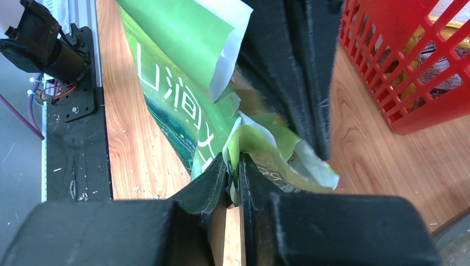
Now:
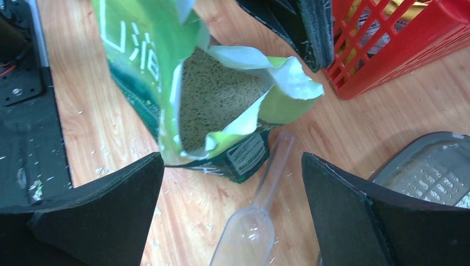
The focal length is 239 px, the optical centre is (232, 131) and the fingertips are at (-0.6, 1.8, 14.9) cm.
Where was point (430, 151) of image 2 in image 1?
out of view
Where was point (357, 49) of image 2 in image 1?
[417, 85]
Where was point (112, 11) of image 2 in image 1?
[148, 55]
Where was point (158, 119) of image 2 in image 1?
[192, 152]
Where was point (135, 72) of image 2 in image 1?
[169, 109]
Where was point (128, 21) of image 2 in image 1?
[162, 66]
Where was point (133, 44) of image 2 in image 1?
[167, 85]
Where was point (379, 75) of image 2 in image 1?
[446, 115]
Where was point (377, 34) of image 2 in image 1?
[445, 73]
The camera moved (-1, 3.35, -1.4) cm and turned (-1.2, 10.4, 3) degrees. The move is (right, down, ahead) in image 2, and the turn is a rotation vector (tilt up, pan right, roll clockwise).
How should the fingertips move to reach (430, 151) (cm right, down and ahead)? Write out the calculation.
In image 1: out of view, so can't triangulate
Depth ≈ 25.8 cm
Right of the camera ≈ 21.8 cm
Down from the camera ≈ 2.2 cm
Offset = (right, down, depth) - fingertips = (21.8, 2.2, 25.8) - (-0.6, 1.8, 14.9) = (22.4, 0.4, 10.9) cm
Is that point where the fingertips would close? no
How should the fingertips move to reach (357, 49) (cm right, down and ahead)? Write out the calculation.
In image 1: (417, 85)
Lens distortion: small
Corrected for the turn = (417, 85) rotated by (1.2, -10.4, -3) degrees = (354, 78)
Parallax in y = 78 - 49 = 29 px
Pixels from centre = 78 - 131 = -53 px
Depth = (focal length · move down - pixels from centre · move ahead) / parallax = (239 · 3.35 - (-53) · (-1.4)) / 29 = (800.65 - 74.2) / 29 = 726.45 / 29 = 25.1 cm
Right of the camera ≈ 13.3 cm
Down from the camera ≈ -8.7 cm
Offset = (right, down, depth) - fingertips = (13.3, -8.7, 25.1) - (-0.6, 1.8, 14.9) = (13.9, -10.5, 10.2) cm
Is that point where the fingertips would close? no
